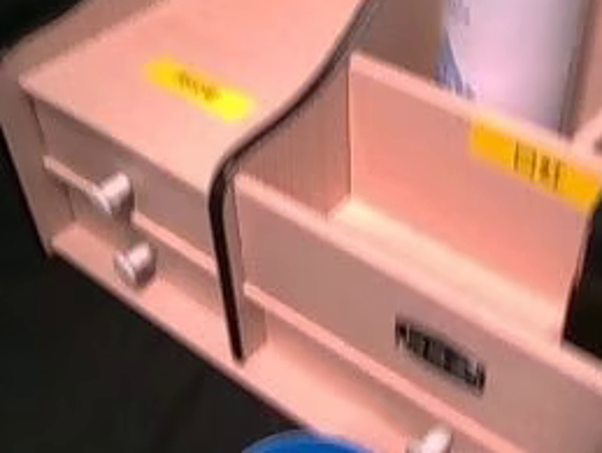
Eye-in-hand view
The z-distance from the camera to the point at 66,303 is 367 mm.
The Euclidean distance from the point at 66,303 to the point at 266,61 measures 125 mm.
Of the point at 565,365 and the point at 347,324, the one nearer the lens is the point at 565,365.
